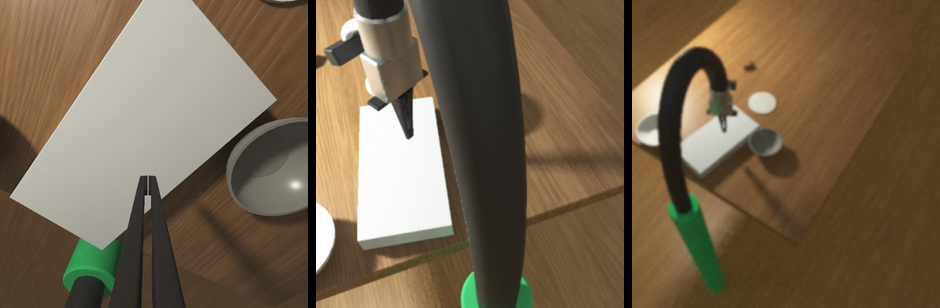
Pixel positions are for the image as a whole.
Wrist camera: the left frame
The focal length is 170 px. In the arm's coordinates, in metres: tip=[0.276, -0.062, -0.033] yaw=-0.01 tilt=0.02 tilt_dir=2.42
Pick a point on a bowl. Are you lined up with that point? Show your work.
Bowl: pixel (272, 168)
Where the gripper would land: (148, 160)
Gap right in the image: about 0.145 m
Gap up in the image: about -0.025 m
Image right, in the arm's axes = (cos(yaw), sin(yaw)) = (cos(-0.01), sin(-0.01)) = (1.000, -0.010)
Image up, in the arm's axes = (-sin(yaw), cos(yaw)) = (0.010, 1.000)
Move = gap right * image right + gap up * image up = 0.145 * (1.000, -0.010) + (-0.025) * (0.010, 1.000) = (0.145, -0.026) m
Goal = tip + move = (0.276, -0.062) + (0.145, -0.026) = (0.421, -0.088) m
Distance to move = sqrt(0.145^2 + (-0.026)^2) = 0.147 m
Lined up (within 0.02 m)? 0.147 >= 0.02, so no
